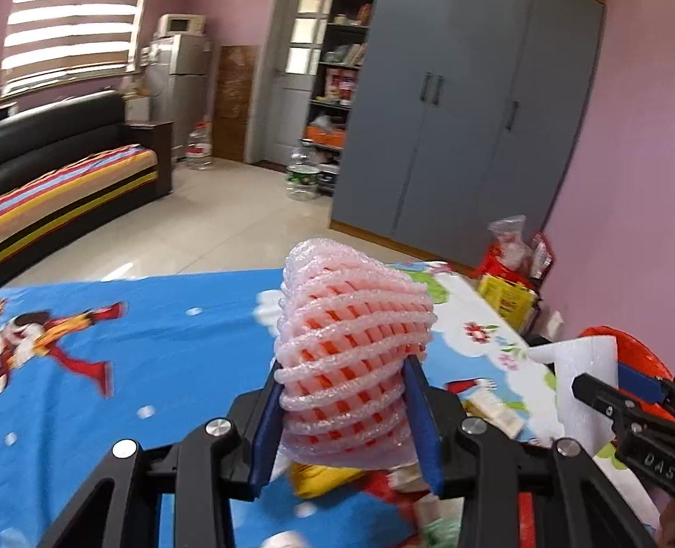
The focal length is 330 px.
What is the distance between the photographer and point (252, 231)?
1.863 metres

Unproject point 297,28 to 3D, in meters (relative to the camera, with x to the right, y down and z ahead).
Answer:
(-0.399, -2.349, 2.449)

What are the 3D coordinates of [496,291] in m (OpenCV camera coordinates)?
(0.639, 0.069, 1.202)

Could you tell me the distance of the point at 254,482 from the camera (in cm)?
6.1

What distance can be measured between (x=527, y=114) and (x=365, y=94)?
85.6 cm

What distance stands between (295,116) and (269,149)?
17.93 inches

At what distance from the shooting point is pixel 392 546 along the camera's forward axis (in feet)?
0.591

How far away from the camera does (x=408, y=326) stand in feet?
0.377

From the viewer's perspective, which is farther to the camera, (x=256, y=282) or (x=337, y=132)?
(x=337, y=132)

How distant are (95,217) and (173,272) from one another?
750 millimetres

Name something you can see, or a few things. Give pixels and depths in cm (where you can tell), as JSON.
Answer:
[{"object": "pink foam fruit net", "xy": [352, 361]}, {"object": "blue cartoon tablecloth", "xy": [84, 361], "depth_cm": 26.3}]

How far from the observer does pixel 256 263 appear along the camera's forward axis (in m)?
1.589

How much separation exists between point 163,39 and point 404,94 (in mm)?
2487

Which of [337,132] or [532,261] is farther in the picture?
[337,132]

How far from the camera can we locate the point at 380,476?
0.234 m

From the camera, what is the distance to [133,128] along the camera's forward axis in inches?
71.45

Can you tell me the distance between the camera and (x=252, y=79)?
8.590 feet

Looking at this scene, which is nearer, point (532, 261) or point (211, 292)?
point (211, 292)
